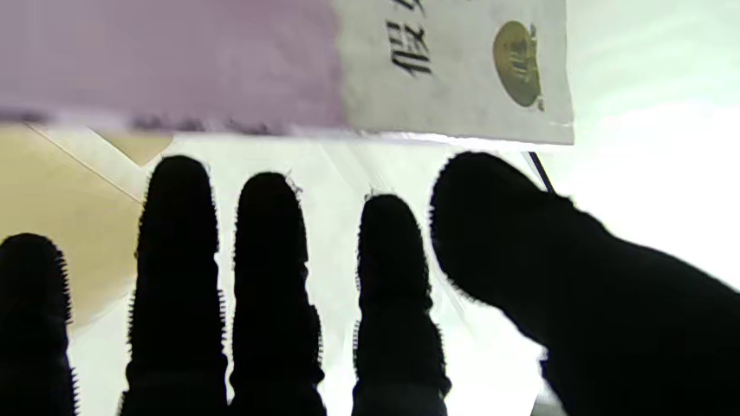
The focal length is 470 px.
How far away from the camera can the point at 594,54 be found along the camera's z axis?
1.250 metres

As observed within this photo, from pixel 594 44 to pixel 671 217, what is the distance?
488 mm

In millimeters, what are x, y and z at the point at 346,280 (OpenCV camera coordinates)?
(-35, 99, 655)

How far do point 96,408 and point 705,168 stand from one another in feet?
4.415

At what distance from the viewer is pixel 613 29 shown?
1.197 metres

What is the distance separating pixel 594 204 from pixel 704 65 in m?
0.464

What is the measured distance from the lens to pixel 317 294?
0.614 m

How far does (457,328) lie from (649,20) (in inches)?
33.46

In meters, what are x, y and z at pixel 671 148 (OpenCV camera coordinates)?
(0.725, -0.147, 1.254)

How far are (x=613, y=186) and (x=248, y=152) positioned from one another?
115.1cm

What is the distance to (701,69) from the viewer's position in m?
1.136

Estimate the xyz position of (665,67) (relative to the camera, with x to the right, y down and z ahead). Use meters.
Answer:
(0.672, -0.326, 1.175)

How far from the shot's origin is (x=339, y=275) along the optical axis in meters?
0.648

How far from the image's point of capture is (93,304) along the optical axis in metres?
0.434

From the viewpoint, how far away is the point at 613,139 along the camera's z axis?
1336 mm

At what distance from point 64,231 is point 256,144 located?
0.252 meters

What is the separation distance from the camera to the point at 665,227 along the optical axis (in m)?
1.357

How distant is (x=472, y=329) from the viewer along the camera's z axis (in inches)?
34.15
